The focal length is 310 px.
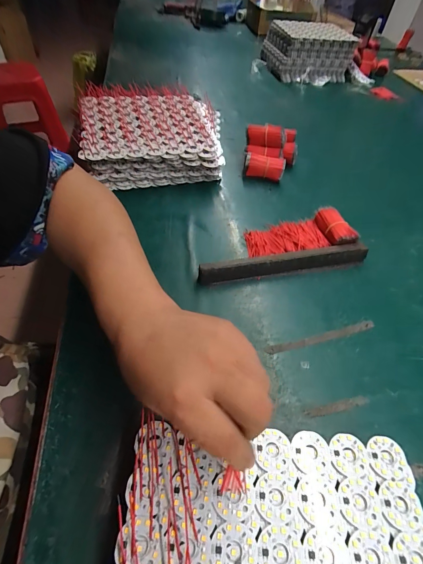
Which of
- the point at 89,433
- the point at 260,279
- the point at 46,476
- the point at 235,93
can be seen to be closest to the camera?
the point at 46,476

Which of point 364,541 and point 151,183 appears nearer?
point 364,541

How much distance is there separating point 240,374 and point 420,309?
1.058 feet

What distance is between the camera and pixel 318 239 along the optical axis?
450 millimetres

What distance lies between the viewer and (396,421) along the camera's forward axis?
294 millimetres

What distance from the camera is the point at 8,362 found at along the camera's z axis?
292mm

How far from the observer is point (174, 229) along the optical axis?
1.491ft

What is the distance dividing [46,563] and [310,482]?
195mm

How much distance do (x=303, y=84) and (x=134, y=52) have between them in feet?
1.924

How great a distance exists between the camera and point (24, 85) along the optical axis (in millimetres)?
1525

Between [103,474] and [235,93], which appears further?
[235,93]

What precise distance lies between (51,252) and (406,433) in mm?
1210

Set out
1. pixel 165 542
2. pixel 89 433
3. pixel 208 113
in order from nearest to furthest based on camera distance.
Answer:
pixel 165 542 < pixel 89 433 < pixel 208 113

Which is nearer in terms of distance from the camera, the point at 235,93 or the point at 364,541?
the point at 364,541

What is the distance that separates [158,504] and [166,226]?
342 mm

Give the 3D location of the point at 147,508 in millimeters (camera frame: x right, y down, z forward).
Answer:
(-44, 157, 213)

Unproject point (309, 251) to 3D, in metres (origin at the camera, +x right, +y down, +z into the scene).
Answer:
(0.131, -0.040, 0.411)

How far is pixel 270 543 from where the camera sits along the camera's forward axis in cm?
20.5

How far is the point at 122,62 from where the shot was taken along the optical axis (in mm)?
1013

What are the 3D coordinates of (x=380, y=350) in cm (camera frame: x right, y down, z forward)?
(19.1, 7.7, 34.6)

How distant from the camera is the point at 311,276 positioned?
0.417m

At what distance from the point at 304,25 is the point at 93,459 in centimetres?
137.5

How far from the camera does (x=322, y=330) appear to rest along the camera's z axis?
355 mm
